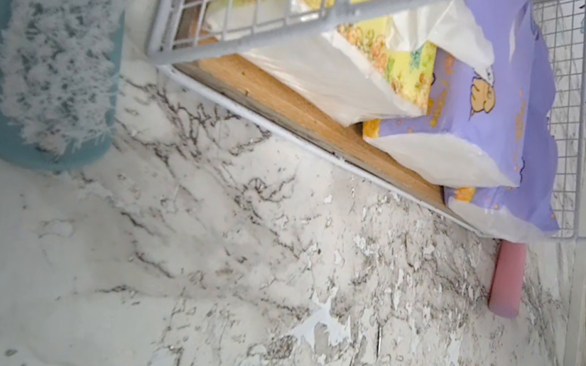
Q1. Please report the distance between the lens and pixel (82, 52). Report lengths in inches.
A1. Approx. 5.7 inches

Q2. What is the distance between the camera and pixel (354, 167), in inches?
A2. Approx. 10.0 inches

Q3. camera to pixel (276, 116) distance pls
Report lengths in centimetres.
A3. Approx. 20.5 centimetres

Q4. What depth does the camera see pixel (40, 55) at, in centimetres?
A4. Approx. 13.7 centimetres

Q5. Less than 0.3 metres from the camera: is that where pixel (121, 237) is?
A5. Yes

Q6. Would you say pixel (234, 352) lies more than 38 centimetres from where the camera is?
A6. No

